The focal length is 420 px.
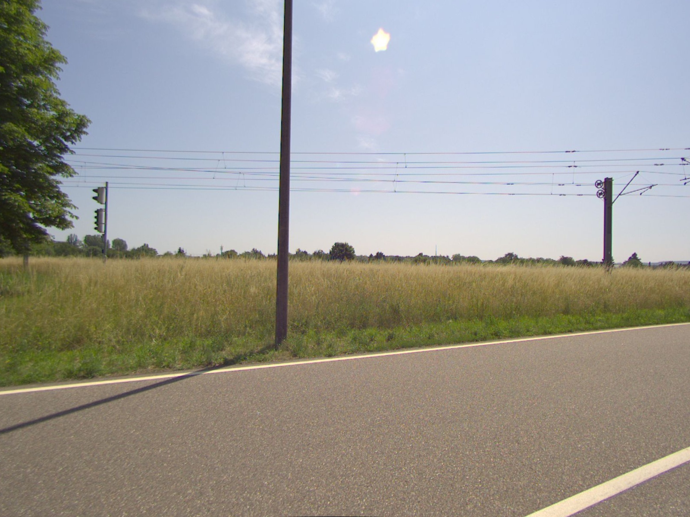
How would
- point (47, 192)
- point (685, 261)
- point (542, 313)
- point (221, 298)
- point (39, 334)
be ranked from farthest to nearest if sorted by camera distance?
point (685, 261), point (47, 192), point (542, 313), point (221, 298), point (39, 334)

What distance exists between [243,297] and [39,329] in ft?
13.6

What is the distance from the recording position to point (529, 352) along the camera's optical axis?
22.9ft

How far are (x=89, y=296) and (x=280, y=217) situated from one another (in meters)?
4.46

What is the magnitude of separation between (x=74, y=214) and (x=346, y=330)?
33.9 ft

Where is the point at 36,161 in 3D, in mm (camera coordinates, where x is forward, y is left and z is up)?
(11220, 8270, 2485)

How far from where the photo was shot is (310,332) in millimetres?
8326

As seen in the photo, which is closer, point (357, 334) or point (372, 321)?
point (357, 334)

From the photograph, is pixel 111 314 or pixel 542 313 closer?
pixel 111 314

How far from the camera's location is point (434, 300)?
34.0 feet

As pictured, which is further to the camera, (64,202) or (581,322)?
(64,202)

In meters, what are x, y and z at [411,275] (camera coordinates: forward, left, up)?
(13.16, -2.06, -0.52)

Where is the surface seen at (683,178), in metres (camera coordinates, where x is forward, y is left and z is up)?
(23.41, -18.31, 4.16)

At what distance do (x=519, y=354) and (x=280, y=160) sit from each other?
4.98 metres

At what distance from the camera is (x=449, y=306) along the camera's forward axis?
1051 cm

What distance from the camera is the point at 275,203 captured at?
7.15 m

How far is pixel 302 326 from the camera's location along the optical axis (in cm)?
853

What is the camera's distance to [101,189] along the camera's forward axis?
21008 mm

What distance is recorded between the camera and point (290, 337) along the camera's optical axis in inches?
272

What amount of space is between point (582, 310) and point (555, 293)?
47.3 inches

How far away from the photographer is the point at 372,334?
26.4ft

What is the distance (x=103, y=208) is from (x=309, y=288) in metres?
15.4

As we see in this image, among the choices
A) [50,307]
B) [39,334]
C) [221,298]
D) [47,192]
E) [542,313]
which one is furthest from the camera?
[47,192]
